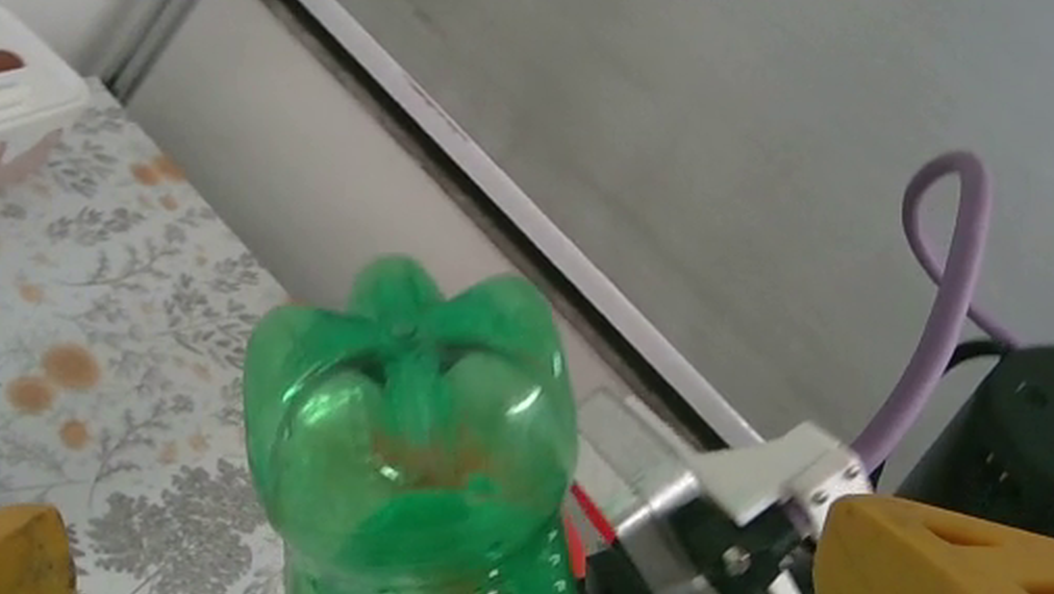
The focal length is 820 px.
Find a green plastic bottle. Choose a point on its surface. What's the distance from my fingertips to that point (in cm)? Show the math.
Where the fingertips would meet: at (442, 541), depth ~ 9.3 cm
Green plastic bottle: at (409, 413), depth ~ 12.8 cm
Ahead = object depth - fingertip depth = 12.8 - 9.3 = 3.5 cm
Right of the fingertips ~ -0.5 cm
Down from the fingertips ~ -0.7 cm
Distance = sqrt(ahead**2 + right**2 + down**2) = sqrt(3.5**2 + (-0.5)**2 + (-0.7)**2) = 3.6 cm
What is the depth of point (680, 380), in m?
0.780
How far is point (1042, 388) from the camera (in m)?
0.200
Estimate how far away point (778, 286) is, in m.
0.737
